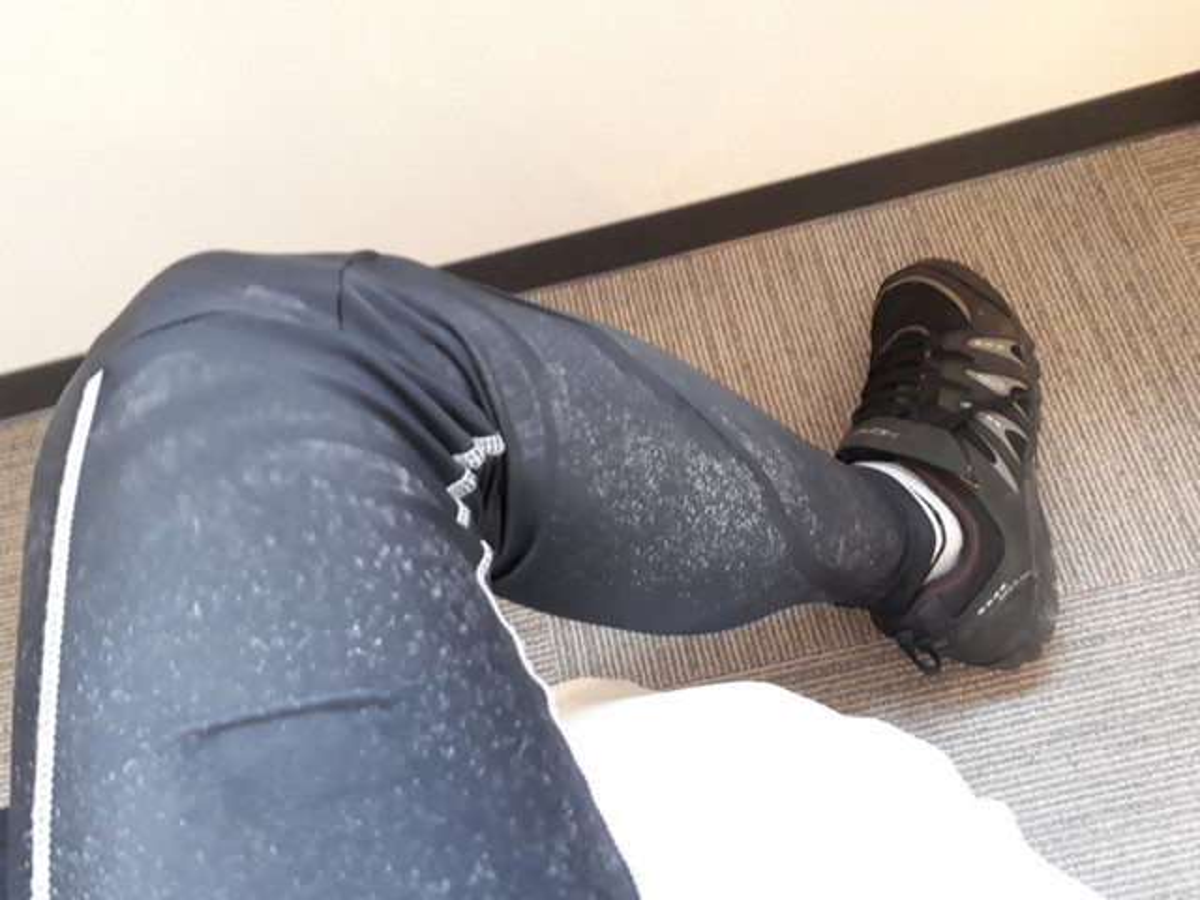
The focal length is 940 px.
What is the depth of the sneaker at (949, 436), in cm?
60.2
